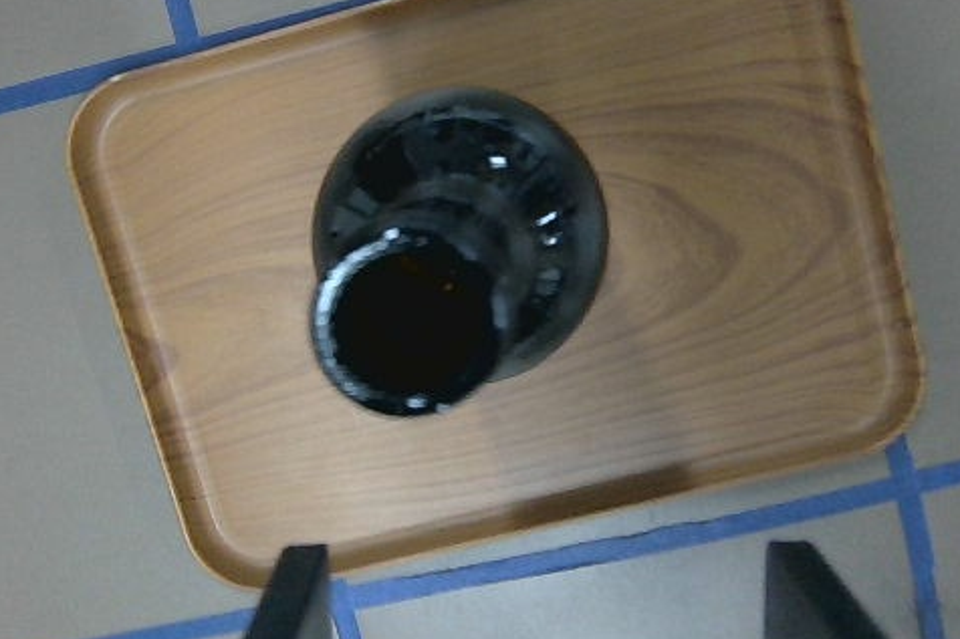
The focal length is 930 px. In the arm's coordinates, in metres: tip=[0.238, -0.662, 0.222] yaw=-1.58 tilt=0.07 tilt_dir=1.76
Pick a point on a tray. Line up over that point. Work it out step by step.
Tray: pixel (745, 345)
Where the gripper would land: (537, 321)
Error right in the image ≈ 0.085 m
Error up in the image ≈ -0.010 m
Image right, in the arm's axes = (cos(yaw), sin(yaw)) = (cos(-1.58), sin(-1.58)) = (-0.009, -1.000)
Image up, in the arm's axes = (-sin(yaw), cos(yaw)) = (1.000, -0.009)
Move = error right × image right + error up × image up = 0.085 × (-0.009, -1.000) + (-0.010) × (1.000, -0.009) = (-0.011, -0.085) m
New position = tip + move = (0.238, -0.662) + (-0.011, -0.085) = (0.227, -0.747) m
Length of the move = √((-0.011)² + (-0.085)²) = 0.086 m
Lined up already (within 0.02 m)? 0.086 ≥ 0.02, so no
